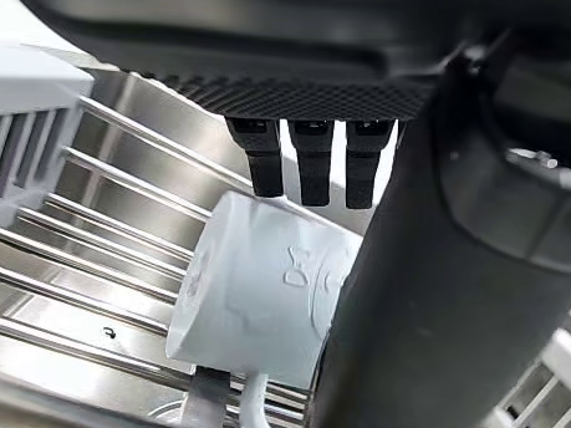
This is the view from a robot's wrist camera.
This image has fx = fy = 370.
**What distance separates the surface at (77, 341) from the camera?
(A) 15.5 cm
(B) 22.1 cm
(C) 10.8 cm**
A

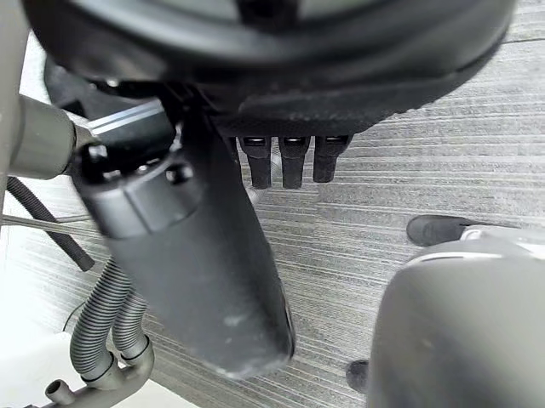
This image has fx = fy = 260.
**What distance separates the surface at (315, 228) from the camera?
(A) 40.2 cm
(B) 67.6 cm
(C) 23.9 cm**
B

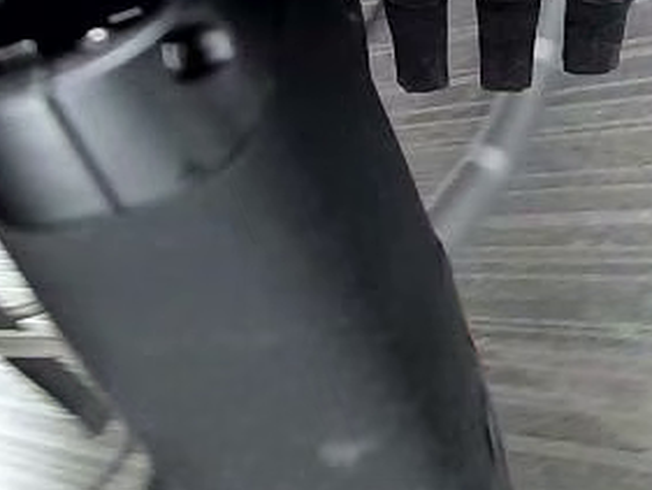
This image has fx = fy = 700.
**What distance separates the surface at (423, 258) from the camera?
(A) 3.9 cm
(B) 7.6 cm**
B

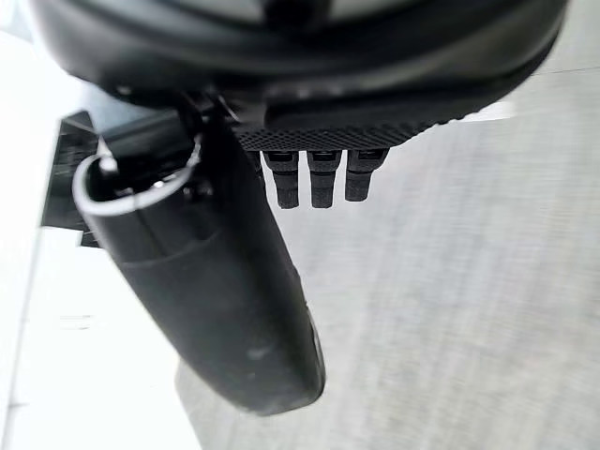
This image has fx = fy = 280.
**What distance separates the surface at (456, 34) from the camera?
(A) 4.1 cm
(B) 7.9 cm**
A

